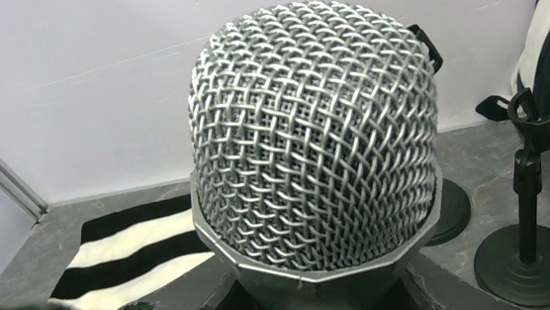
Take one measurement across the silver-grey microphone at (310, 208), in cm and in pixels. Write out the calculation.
Actual span ~ 4.8 cm
Edges: (193, 211), (440, 205)
Span in the image = sqrt((440 - 193)**2 + (211 - 205)**2) = 247 px
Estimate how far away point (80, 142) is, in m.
0.810
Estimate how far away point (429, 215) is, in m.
0.084
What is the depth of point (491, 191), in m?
0.563
